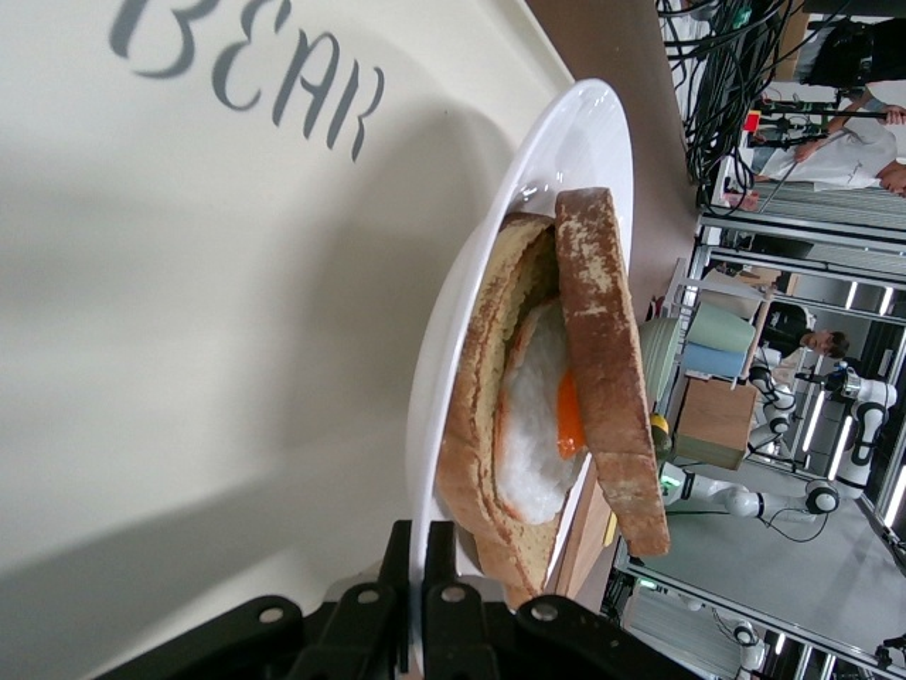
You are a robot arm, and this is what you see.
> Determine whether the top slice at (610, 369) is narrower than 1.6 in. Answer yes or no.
Yes.
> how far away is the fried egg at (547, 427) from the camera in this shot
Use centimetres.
The fried egg at (547, 427) sits about 17.9 cm away.
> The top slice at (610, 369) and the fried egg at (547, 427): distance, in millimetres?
Looks like 33 mm.
